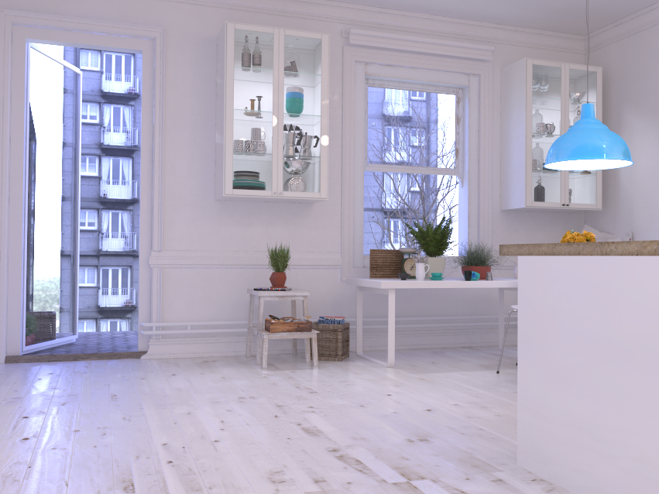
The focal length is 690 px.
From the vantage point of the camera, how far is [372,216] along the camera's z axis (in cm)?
950

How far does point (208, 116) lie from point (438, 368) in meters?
2.65

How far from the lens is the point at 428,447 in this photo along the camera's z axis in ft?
9.35

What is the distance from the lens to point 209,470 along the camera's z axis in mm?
2528

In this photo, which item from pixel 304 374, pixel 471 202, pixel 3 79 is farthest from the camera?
pixel 471 202

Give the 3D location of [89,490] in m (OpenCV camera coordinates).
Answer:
(-0.80, 0.81, 2.31)

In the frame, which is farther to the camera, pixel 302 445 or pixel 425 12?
pixel 425 12

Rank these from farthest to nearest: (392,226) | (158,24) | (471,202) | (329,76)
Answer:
(392,226) → (471,202) → (329,76) → (158,24)

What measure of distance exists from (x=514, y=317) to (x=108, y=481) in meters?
4.60

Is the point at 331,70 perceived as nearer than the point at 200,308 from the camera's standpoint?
No

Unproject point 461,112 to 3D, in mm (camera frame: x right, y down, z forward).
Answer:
(1228, -1246, 6345)

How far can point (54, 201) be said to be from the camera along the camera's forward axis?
5736mm

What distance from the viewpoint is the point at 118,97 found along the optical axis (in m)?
8.47

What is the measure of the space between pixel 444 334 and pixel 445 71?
93.1 inches

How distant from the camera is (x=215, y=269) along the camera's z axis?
5485mm

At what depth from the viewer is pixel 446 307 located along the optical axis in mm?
6122

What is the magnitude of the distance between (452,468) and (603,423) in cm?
63

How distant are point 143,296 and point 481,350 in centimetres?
284

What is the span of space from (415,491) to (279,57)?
3784 mm

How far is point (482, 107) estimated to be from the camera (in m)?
6.26

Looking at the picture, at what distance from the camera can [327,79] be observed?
5.38 metres

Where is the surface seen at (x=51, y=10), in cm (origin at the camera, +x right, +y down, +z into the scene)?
(-206, -176, 513)

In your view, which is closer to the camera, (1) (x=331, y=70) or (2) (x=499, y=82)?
(1) (x=331, y=70)
